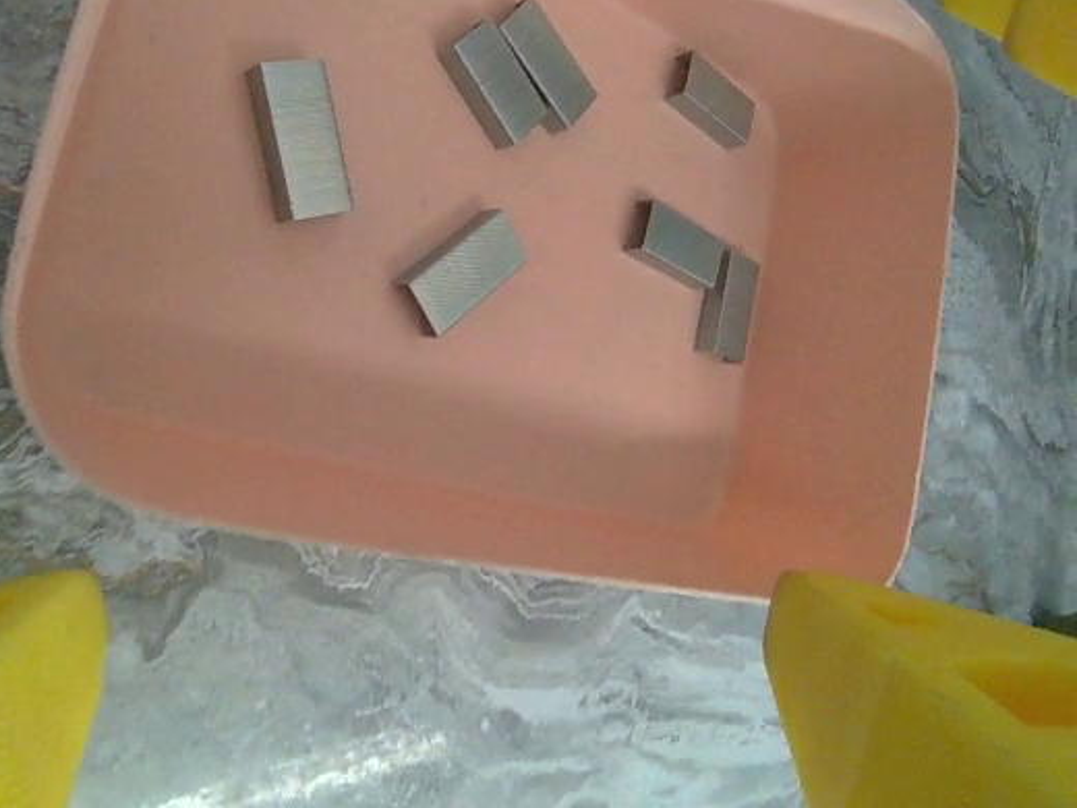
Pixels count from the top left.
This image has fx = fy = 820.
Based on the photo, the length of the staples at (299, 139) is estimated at 2.8 centimetres.
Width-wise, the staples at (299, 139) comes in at 1.4 centimetres.
